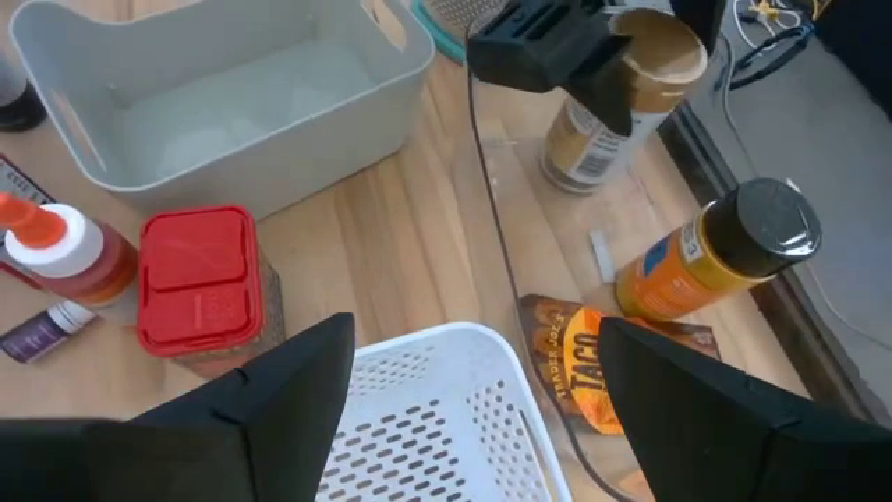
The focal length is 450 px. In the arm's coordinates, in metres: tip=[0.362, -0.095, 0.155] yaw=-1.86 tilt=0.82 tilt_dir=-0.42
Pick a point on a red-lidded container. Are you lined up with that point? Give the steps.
Red-lidded container: pixel (212, 320)
Going straight down, the gripper lands at: (421, 411)
Offset right in the picture ≈ -0.094 m
Offset up in the picture ≈ 0.024 m
Picture right, in the arm's axes = (cos(yaw), sin(yaw)) = (cos(-1.86), sin(-1.86)) = (-0.285, -0.958)
Picture up, in the arm's axes = (-sin(yaw), cos(yaw)) = (0.958, -0.285)
Move = offset right × picture right + offset up × picture up = -0.094 × (-0.285, -0.958) + 0.024 × (0.958, -0.285) = (0.050, 0.083) m
New position = tip + move = (0.362, -0.095) + (0.050, 0.083) = (0.412, -0.012) m
Length of the move = √(0.050² + 0.083²) = 0.097 m
Lined up (within 0.02 m)? 0.097 ≥ 0.02, so no
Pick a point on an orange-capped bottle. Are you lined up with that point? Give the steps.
Orange-capped bottle: pixel (78, 257)
Going straight down, the gripper lands at: (421, 411)
Offset right in the picture ≈ -0.146 m
Offset up in the picture ≈ 0.045 m
Picture right, in the arm's axes = (cos(yaw), sin(yaw)) = (cos(-1.86), sin(-1.86)) = (-0.285, -0.958)
Picture up, in the arm's axes = (-sin(yaw), cos(yaw)) = (0.958, -0.285)
Move = offset right × picture right + offset up × picture up = -0.146 × (-0.285, -0.958) + 0.045 × (0.958, -0.285) = (0.085, 0.127) m
New position = tip + move = (0.362, -0.095) + (0.085, 0.127) = (0.447, 0.032) m
Length of the move = √(0.085² + 0.127²) = 0.153 m
Lined up (within 0.02 m)? 0.153 ≥ 0.02, so no
